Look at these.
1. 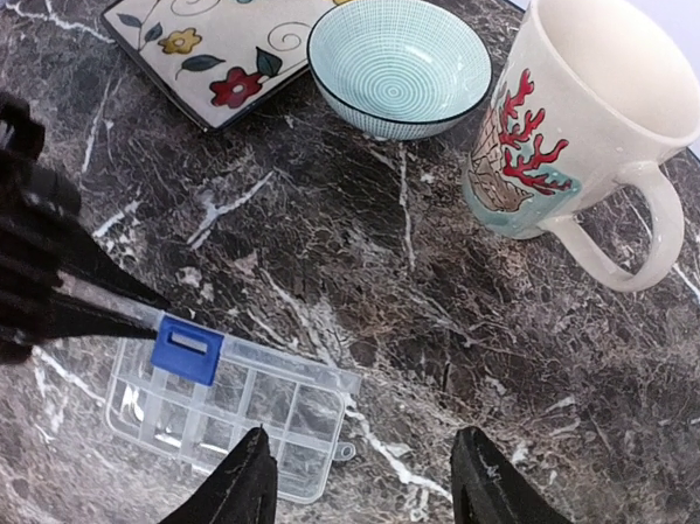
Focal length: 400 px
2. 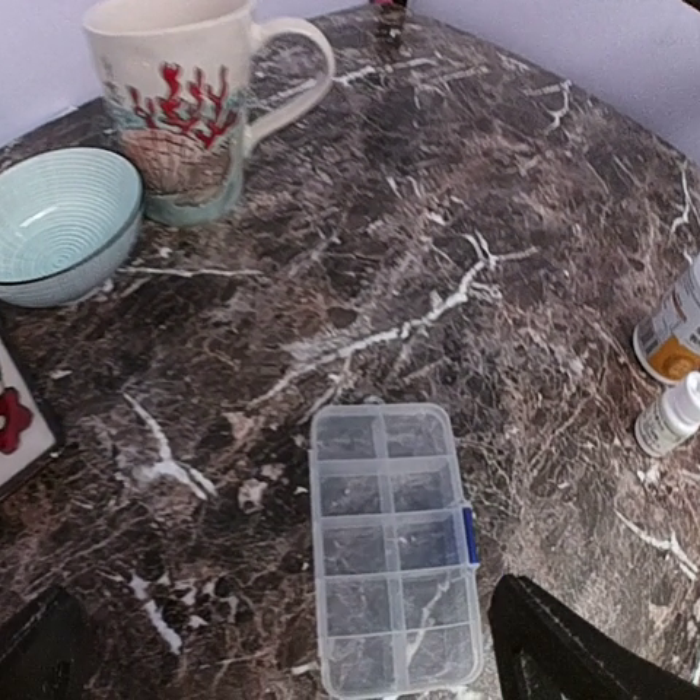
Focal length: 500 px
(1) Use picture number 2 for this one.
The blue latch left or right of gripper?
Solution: Right.
